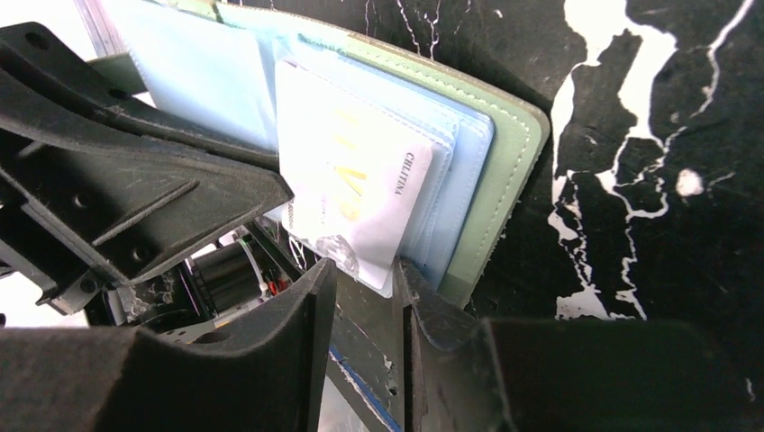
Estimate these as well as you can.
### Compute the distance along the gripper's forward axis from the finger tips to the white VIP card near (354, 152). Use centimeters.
1.4 cm

